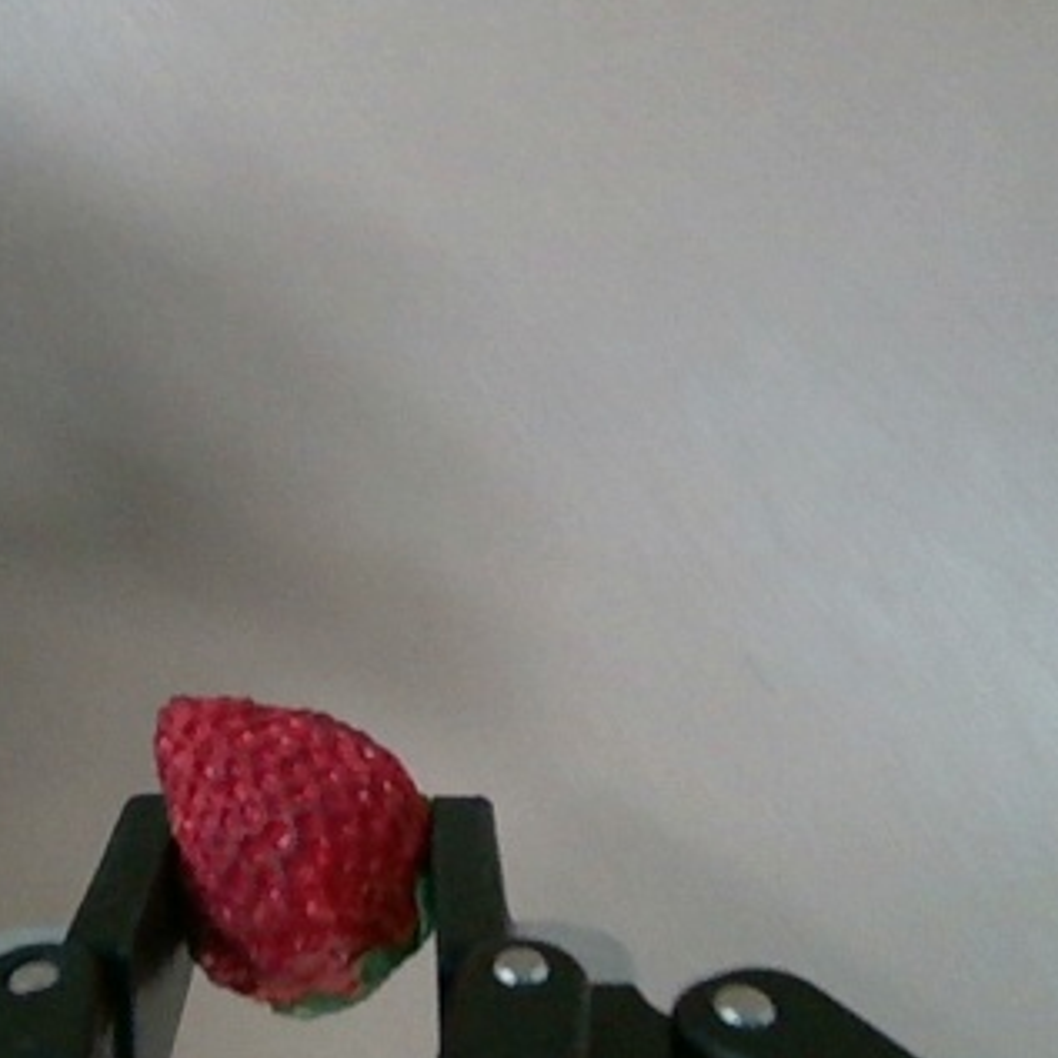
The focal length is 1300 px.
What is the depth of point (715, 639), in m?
0.25
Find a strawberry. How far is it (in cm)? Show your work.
Location: (292, 849)
Edges: (293, 709), (293, 1012)
Span in the image = 1012 - 709 = 303 px
Real span ≈ 3.2 cm
Distance = focal length * real span / span in the image = 1300 * 3.2 / 303 = 13.7 cm
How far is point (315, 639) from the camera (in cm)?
25.1
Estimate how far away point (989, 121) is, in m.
0.24
